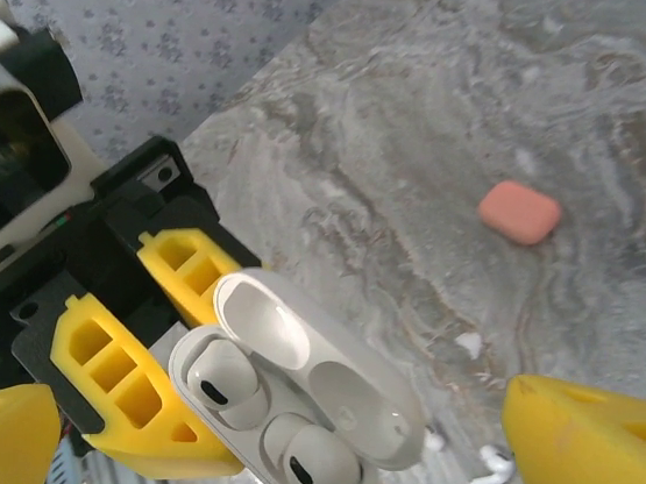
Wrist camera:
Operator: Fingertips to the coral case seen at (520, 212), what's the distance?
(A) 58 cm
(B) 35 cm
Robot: (B)
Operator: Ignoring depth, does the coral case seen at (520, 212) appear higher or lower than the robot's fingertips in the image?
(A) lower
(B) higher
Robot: (B)
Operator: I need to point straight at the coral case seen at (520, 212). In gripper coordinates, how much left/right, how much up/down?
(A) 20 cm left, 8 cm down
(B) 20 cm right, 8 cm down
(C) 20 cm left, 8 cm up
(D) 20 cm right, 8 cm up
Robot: (B)
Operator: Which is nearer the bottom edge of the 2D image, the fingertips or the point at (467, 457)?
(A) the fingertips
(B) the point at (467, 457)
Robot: (B)
